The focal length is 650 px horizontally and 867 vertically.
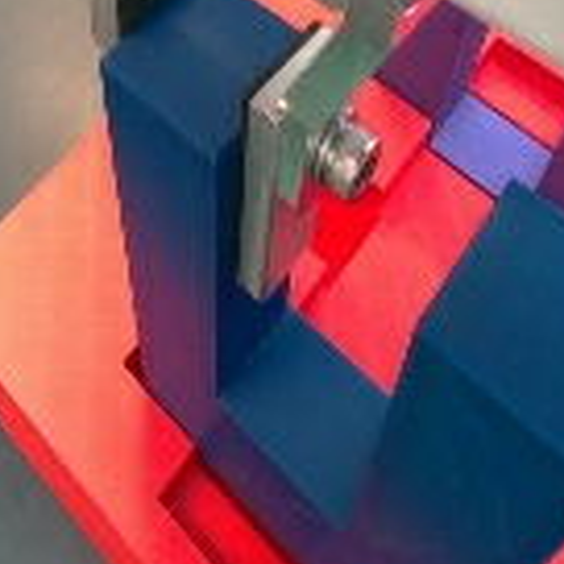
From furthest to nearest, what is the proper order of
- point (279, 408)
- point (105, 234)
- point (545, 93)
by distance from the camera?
point (545, 93), point (105, 234), point (279, 408)

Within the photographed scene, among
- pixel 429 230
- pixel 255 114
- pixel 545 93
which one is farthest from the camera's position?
pixel 545 93

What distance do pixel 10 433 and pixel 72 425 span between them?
0.06 meters

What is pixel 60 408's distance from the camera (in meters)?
0.19

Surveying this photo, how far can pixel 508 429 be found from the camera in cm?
10.2

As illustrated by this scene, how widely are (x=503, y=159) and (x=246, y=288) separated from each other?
0.524 feet

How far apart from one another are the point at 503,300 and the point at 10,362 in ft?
0.49

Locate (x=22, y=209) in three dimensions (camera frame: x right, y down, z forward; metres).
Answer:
(-0.092, -0.020, 0.221)

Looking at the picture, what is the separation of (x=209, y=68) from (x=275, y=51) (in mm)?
13

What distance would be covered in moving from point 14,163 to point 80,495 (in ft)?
0.50

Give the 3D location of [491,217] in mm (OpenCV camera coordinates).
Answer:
(34, -8, 114)

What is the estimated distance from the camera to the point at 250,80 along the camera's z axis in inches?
5.01

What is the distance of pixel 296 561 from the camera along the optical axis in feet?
0.63

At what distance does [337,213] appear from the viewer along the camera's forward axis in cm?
26.6

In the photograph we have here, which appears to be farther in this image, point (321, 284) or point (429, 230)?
point (321, 284)

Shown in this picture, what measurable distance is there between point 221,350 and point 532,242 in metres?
0.07

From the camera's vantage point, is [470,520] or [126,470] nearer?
[470,520]

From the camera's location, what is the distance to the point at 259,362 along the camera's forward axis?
178 millimetres

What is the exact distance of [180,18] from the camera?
135 millimetres

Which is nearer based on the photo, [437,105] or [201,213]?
[201,213]

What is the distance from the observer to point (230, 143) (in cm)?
12.1

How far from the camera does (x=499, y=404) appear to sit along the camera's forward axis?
101 mm

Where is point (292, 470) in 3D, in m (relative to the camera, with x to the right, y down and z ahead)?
(0.002, 0.036, 0.164)
